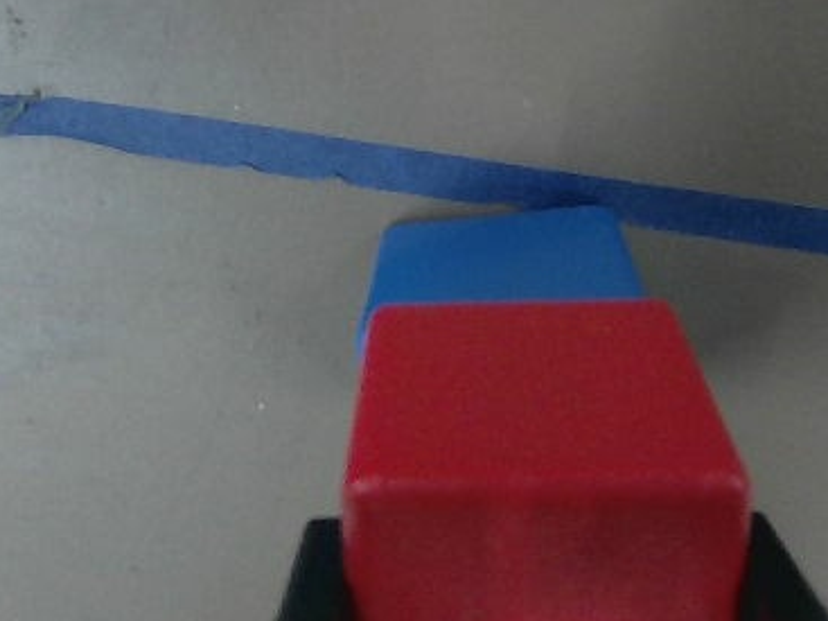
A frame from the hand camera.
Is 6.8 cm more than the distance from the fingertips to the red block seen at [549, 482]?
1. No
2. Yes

2

